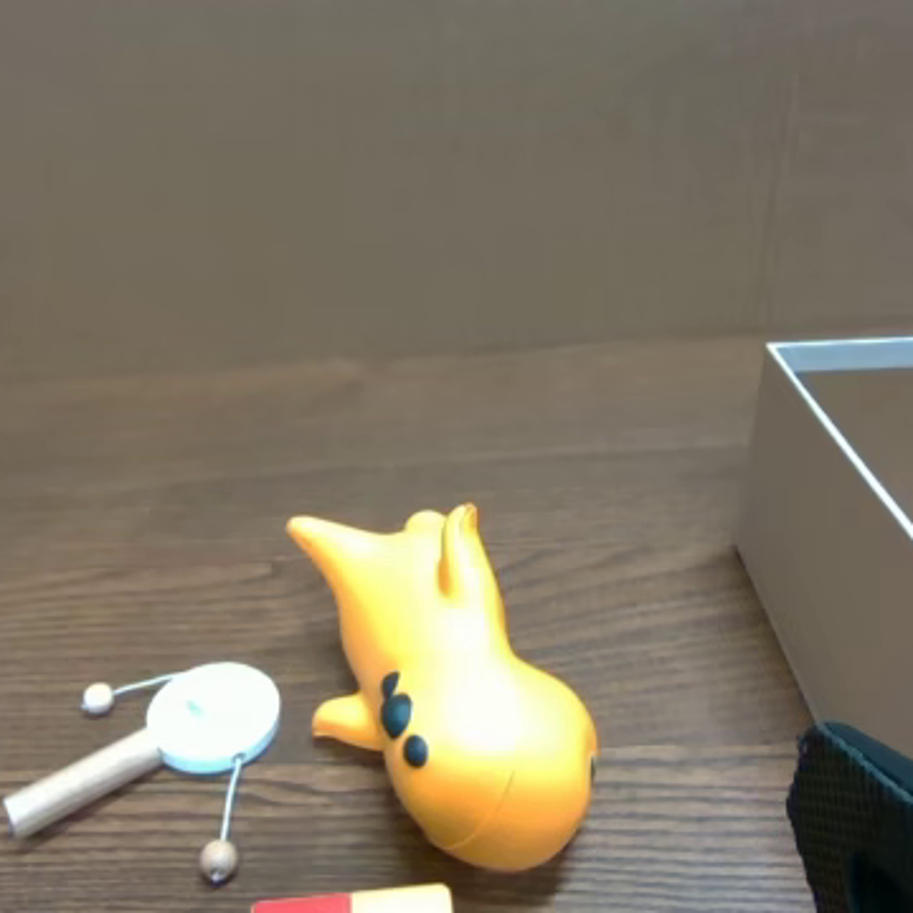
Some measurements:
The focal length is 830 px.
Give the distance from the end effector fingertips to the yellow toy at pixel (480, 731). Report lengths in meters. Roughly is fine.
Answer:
0.15 m.
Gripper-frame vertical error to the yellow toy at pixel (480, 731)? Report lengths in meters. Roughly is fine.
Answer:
Down: 0.10 m.
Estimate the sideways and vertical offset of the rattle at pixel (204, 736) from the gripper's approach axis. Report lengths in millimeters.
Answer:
Left: 70 mm and down: 152 mm.
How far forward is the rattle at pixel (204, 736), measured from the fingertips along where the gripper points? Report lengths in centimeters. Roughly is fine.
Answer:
16 cm.
